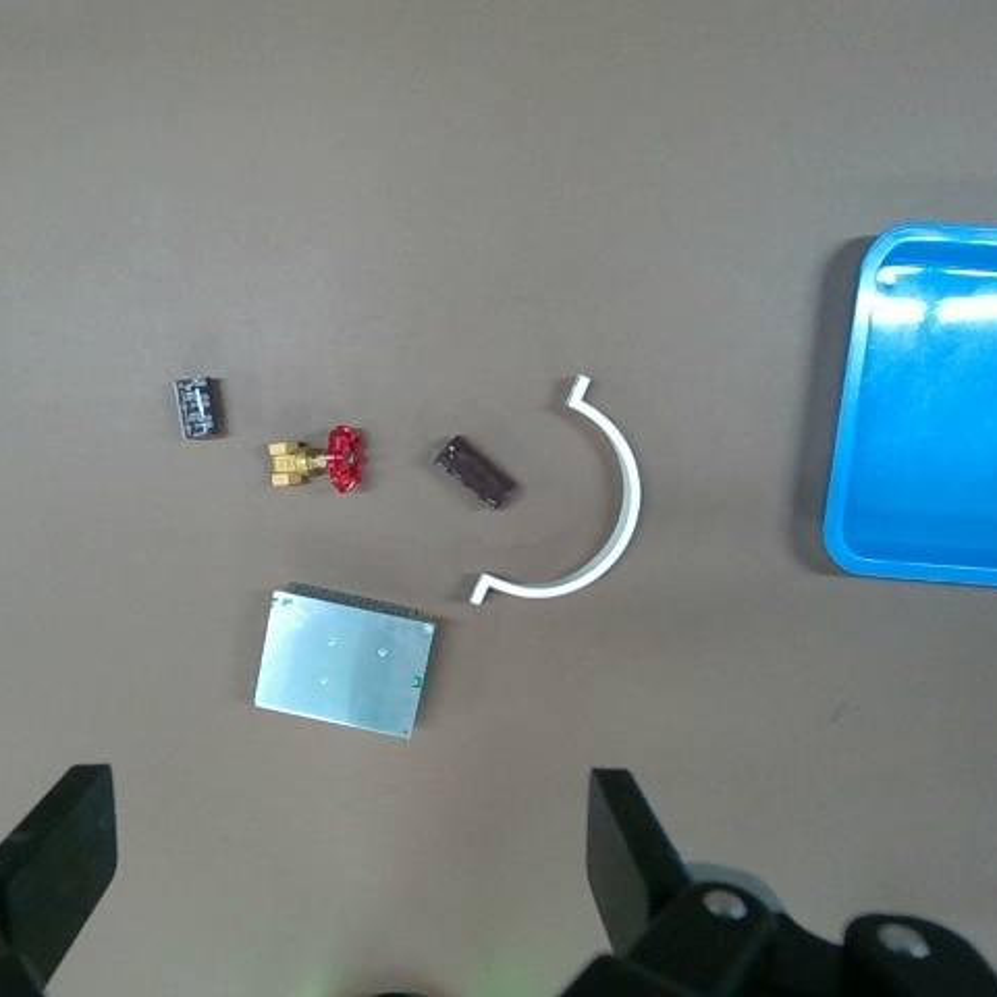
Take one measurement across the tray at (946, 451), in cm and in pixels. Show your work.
True size ~ 26.6 cm
Opposite edges: (941, 225), (941, 580)
Size in pixels = 580 - 225 = 355 px
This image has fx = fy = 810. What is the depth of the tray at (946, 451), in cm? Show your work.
Depth = focal length * true size / size in pixels = 810 * 26.6 / 355 = 60.7 cm
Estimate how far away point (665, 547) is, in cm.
65.3
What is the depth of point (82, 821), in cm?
13.5
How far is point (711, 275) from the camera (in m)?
0.62
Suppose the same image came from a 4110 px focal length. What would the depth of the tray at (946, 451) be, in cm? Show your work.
Depth = focal length * true size / size in pixels = 4110 * 26.6 / 355 = 308.0 cm
